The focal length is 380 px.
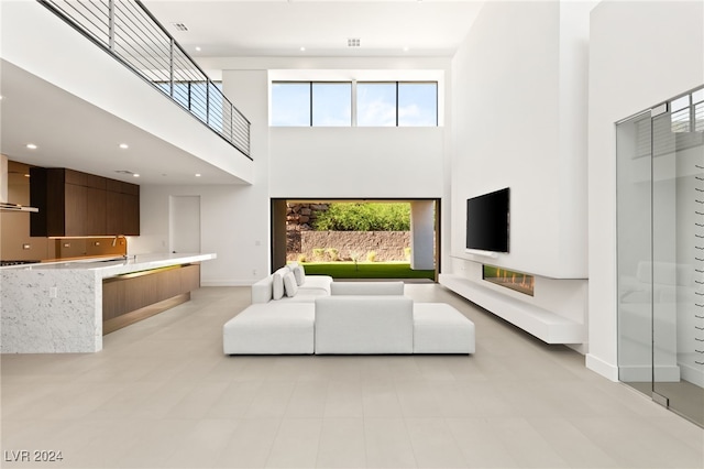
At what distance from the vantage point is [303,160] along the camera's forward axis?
1053 centimetres

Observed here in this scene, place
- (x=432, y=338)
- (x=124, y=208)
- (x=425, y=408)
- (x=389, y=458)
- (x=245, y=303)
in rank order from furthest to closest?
1. (x=124, y=208)
2. (x=245, y=303)
3. (x=432, y=338)
4. (x=425, y=408)
5. (x=389, y=458)

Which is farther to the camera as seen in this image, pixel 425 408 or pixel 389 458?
pixel 425 408

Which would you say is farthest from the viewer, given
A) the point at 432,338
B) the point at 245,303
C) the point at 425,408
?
the point at 245,303

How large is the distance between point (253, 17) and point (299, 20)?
3.29 ft

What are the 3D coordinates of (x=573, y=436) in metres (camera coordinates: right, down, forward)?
(1.55, 1.41, 2.66)

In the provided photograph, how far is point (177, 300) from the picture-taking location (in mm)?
8227

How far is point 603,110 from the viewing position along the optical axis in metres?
3.84

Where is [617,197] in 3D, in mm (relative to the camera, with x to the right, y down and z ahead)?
(2552, -354, 3658)

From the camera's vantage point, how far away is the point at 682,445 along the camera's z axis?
2561 millimetres

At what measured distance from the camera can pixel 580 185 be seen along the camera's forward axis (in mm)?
4387

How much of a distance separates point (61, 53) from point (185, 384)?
3253 millimetres

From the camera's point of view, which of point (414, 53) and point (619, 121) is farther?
point (414, 53)

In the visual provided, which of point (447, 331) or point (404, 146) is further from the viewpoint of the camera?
point (404, 146)

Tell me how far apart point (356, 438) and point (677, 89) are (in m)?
3.62

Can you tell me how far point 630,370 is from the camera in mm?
3555

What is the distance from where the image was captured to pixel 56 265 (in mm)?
5188

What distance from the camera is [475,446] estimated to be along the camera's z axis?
2.54 meters

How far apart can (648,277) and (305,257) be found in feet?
49.5

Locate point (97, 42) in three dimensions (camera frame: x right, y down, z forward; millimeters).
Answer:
(-2645, -1993, 3955)

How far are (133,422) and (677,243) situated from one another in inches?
180

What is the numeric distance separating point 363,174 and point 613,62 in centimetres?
718

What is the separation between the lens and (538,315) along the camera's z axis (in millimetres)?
4883
